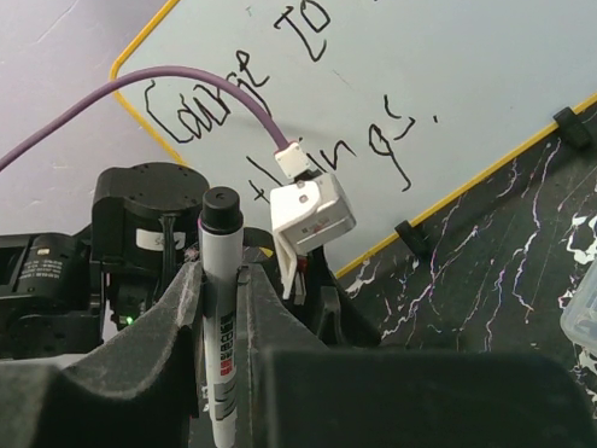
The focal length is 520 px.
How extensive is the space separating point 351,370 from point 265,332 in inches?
2.33

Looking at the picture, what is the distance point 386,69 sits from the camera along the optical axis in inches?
16.39

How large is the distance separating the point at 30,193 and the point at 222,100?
0.420m

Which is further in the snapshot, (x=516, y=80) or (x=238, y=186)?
(x=238, y=186)

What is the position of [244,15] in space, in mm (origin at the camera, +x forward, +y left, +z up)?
(408, 43, 165)

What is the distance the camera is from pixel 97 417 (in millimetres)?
37

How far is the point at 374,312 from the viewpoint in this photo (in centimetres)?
47.1

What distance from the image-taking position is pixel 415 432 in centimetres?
3.2

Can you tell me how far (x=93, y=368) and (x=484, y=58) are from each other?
1.319 feet

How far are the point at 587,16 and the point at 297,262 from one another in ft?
0.904

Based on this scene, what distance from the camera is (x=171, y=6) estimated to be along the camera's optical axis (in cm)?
40.8

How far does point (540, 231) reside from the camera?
0.408m

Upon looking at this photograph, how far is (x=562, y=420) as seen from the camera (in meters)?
0.034

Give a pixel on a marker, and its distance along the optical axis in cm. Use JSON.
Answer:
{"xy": [220, 221], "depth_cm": 12.0}

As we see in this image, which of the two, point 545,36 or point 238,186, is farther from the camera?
point 238,186

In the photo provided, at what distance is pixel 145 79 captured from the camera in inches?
16.29

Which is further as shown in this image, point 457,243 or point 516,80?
point 457,243

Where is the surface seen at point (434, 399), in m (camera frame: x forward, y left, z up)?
(0.034, -0.008, -0.011)
